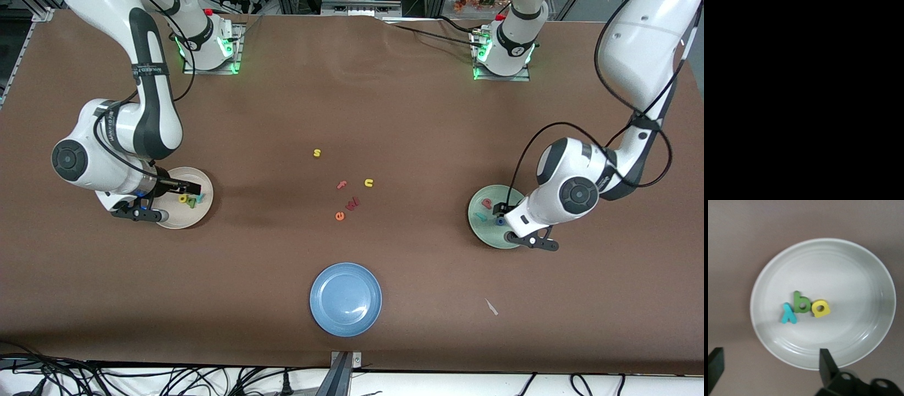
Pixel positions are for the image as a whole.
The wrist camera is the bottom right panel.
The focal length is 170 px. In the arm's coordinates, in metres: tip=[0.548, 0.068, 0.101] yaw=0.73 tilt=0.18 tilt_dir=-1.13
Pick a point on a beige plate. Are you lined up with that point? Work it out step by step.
Beige plate: pixel (854, 269)
Where the gripper would land: (779, 311)
Gap right in the image ≈ 0.103 m
Gap up in the image ≈ 0.066 m
Image right, in the arm's axes = (cos(yaw), sin(yaw)) = (cos(0.73), sin(0.73)) = (0.745, 0.667)
Image up, in the arm's axes = (-sin(yaw), cos(yaw)) = (-0.667, 0.745)
Move = gap right × image right + gap up × image up = 0.103 × (0.745, 0.667) + 0.066 × (-0.667, 0.745) = (0.033, 0.118) m
Target = tip + move = (0.548, 0.068) + (0.033, 0.118) = (0.581, 0.186) m
Length of the move = √(0.033² + 0.118²) = 0.123 m
Lined up (within 0.02 m)? 0.123 ≥ 0.02, so no
